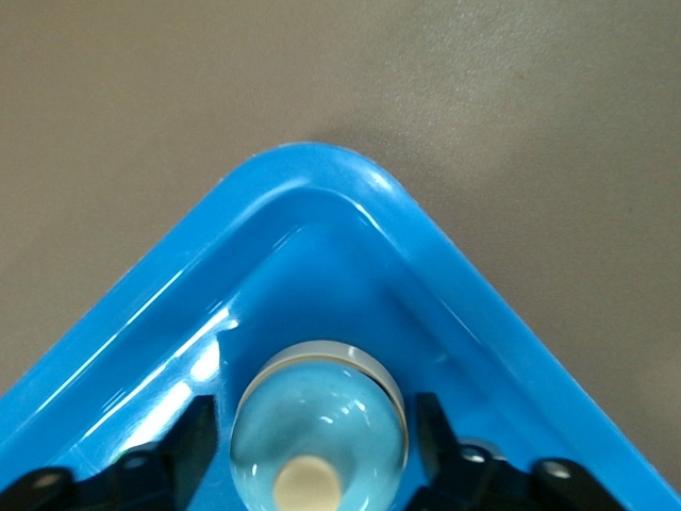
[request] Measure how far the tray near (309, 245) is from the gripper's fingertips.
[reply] approx. 6.5 centimetres
